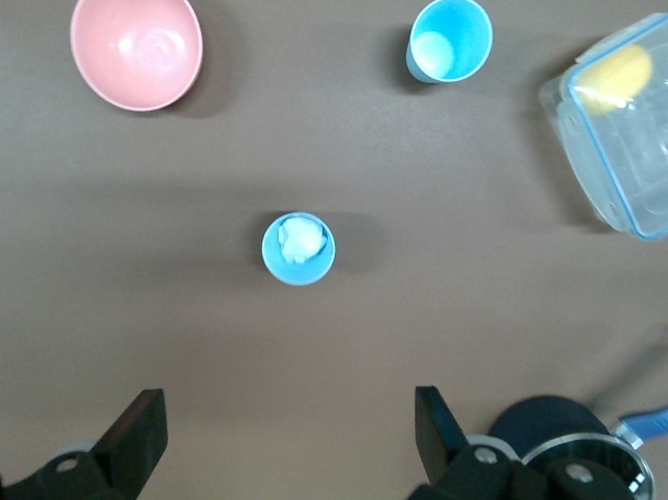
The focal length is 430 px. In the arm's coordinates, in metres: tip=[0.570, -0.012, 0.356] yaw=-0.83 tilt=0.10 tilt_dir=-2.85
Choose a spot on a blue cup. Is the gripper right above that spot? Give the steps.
Blue cup: pixel (450, 45)
Going straight down, the gripper lands at: (320, 228)
Gap right in the picture: about 0.144 m
Gap up in the picture: about 0.205 m
Picture right, in the arm's axes = (cos(yaw), sin(yaw)) = (cos(-0.83), sin(-0.83)) = (0.675, -0.738)
Picture up, in the arm's axes = (-sin(yaw), cos(yaw)) = (0.738, 0.675)
Move = gap right * picture right + gap up * picture up = 0.144 * (0.675, -0.738) + 0.205 * (0.738, 0.675) = (0.248, 0.032) m
Goal = tip + move = (0.570, -0.012) + (0.248, 0.032) = (0.818, 0.020) m
Distance to move = sqrt(0.248^2 + 0.032^2) = 0.250 m
Lined up (within 0.02 m)? 0.250 >= 0.02, so no
